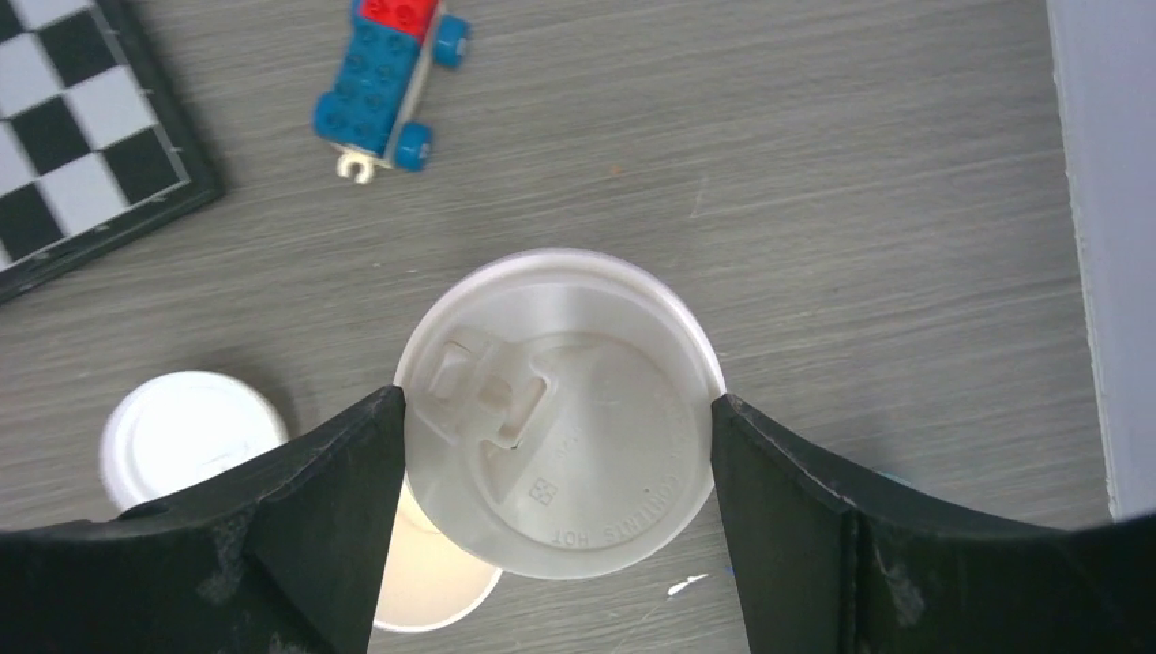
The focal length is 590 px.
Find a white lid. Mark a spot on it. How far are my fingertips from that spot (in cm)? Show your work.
Where the fingertips would meet: pixel (559, 406), depth ≈ 14.9 cm
White lid: pixel (194, 423), depth ≈ 32.0 cm
Ahead = object depth - fingertip depth = 32.0 - 14.9 = 17.1 cm
Right of the fingertips ≈ -20.3 cm
Down from the fingertips ≈ 3.1 cm
Distance = √(ahead² + right² + down²) = √(17.1² + (-20.3)² + 3.1²) = 26.7 cm
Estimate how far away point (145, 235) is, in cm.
33.9
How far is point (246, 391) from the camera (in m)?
0.32
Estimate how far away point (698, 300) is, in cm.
36.3
